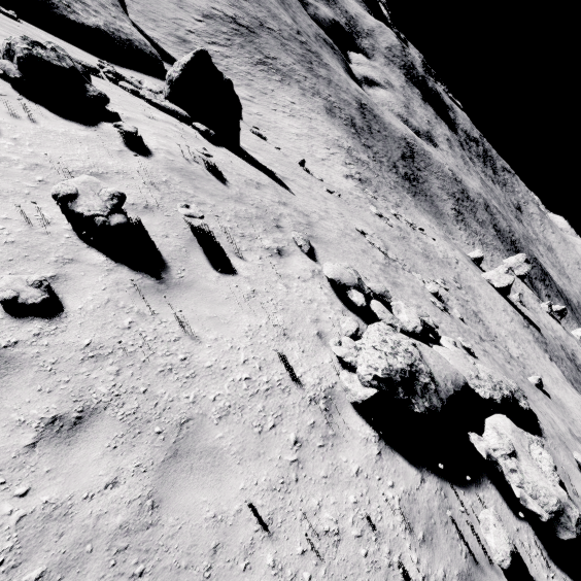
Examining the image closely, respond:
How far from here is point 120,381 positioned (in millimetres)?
4007

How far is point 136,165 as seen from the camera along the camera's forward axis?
7.33m

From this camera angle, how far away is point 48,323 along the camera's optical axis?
4086mm

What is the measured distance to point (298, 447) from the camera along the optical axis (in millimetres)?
4444

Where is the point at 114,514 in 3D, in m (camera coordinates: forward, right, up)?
(3.28, -1.71, -2.18)

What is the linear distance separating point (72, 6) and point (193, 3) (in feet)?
110

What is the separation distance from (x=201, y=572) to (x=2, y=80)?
10.1 m

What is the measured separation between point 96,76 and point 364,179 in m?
29.9

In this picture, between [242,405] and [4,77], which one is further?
[4,77]

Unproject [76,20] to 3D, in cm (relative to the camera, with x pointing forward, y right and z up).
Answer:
(1817, -1155, 1465)

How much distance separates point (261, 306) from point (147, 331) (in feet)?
6.85

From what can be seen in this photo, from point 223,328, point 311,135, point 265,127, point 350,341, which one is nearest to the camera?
point 223,328

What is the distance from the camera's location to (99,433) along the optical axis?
362cm

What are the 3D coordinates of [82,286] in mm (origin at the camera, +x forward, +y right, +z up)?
(4641, -2858, 53)

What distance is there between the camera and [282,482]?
410cm

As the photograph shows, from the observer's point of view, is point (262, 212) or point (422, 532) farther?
point (262, 212)

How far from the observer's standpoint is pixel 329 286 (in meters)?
7.98

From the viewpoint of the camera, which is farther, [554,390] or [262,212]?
[554,390]

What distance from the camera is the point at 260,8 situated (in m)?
60.0

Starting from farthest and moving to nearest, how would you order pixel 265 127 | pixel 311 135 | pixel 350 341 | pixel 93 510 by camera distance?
pixel 311 135 > pixel 265 127 > pixel 350 341 > pixel 93 510

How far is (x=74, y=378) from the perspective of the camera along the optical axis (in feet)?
12.5

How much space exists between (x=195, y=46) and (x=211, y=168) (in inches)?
1450

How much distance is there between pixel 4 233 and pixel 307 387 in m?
4.84
